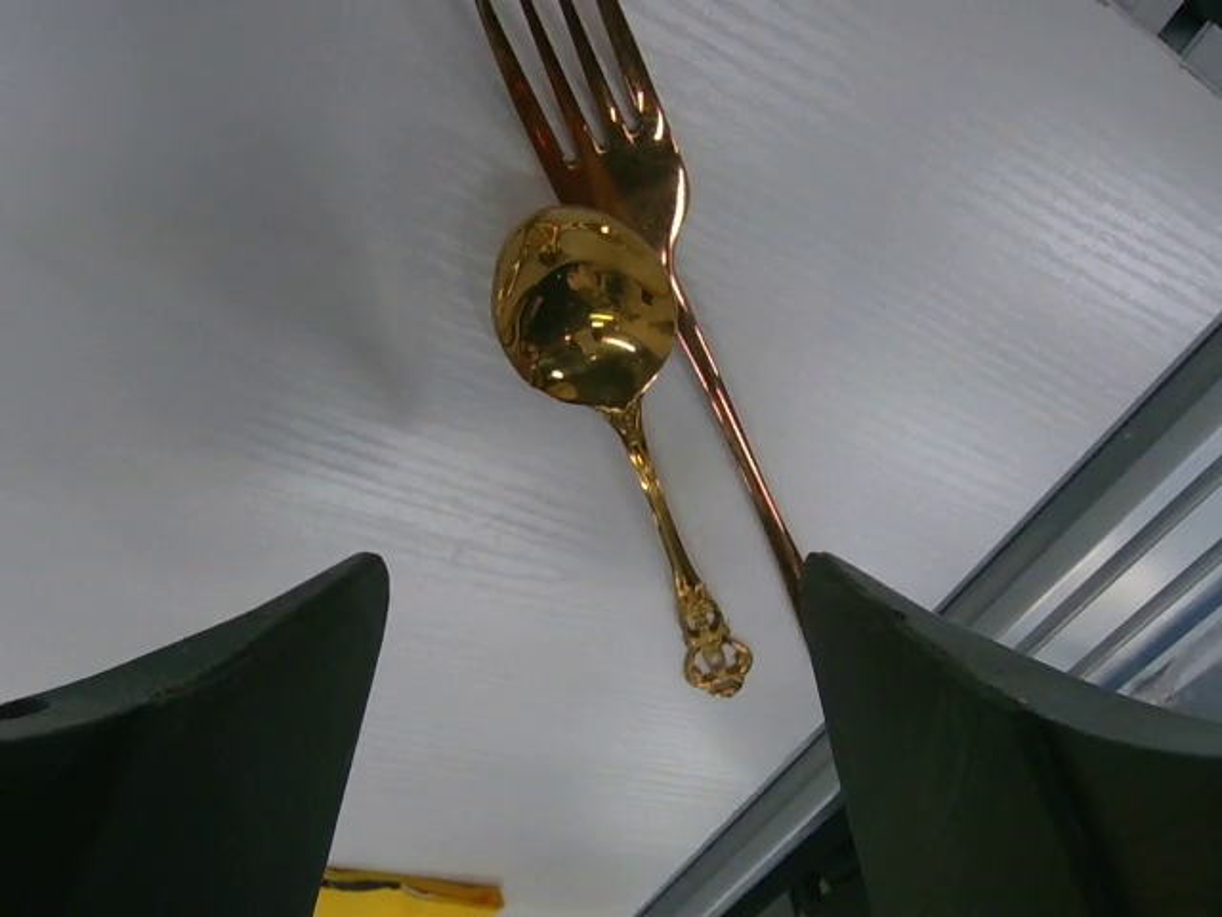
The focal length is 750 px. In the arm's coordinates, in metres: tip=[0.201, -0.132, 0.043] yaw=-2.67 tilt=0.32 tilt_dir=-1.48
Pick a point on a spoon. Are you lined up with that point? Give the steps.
Spoon: at (583, 300)
Going straight down, the gripper lands at: (576, 474)
Gap right in the picture ≈ -0.001 m
Gap up in the picture ≈ 0.051 m
Picture right, in the arm's axes = (cos(yaw), sin(yaw)) = (cos(-2.67), sin(-2.67)) = (-0.891, -0.454)
Picture up, in the arm's axes = (-sin(yaw), cos(yaw)) = (0.454, -0.891)
Move = gap right · picture right + gap up · picture up = -0.001 · (-0.891, -0.454) + 0.051 · (0.454, -0.891) = (0.024, -0.045) m
New position = tip + move = (0.201, -0.132) + (0.024, -0.045) = (0.225, -0.177) m
Length of the move = √(0.024² + (-0.045)²) = 0.051 m
Lined up (within 0.02 m)? 0.051 ≥ 0.02, so no
